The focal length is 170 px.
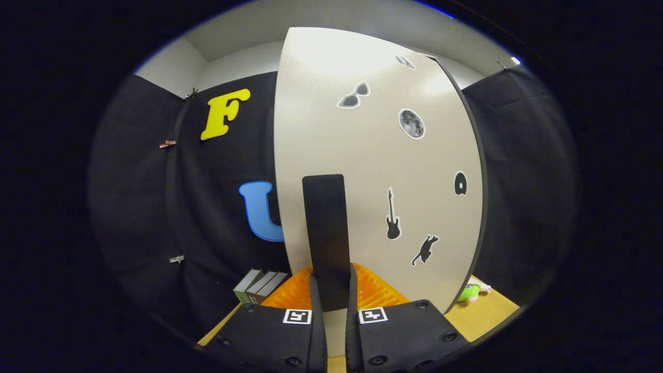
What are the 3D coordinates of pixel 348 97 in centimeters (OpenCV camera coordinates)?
(1.3, -11.6, 15.2)

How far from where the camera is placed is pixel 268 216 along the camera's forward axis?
2.245ft

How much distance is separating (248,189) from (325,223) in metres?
0.680

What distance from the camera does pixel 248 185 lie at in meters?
0.676

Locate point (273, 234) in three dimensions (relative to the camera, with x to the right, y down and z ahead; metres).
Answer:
(-0.276, 0.210, 0.693)

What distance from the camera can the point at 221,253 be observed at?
2.213 feet

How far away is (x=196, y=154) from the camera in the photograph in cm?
68.2

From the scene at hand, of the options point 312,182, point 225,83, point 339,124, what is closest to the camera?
point 312,182

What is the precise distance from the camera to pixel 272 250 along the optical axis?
2.298ft

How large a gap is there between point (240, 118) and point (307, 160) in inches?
30.98

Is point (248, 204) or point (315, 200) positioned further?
point (248, 204)

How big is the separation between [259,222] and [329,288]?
2.187 ft

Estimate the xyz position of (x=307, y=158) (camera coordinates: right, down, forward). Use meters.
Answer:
(-0.024, -0.035, 0.144)

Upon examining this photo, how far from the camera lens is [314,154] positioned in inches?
5.75

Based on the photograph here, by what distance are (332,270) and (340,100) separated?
0.180m

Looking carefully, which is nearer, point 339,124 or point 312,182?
point 312,182

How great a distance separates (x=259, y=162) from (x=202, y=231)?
55.7cm

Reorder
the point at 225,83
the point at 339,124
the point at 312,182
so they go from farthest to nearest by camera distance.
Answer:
1. the point at 225,83
2. the point at 339,124
3. the point at 312,182

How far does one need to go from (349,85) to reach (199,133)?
3.196 feet

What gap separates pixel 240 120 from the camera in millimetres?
663

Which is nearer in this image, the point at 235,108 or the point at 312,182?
the point at 312,182

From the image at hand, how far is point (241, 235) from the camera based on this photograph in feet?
2.291

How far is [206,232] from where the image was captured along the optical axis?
0.692 meters
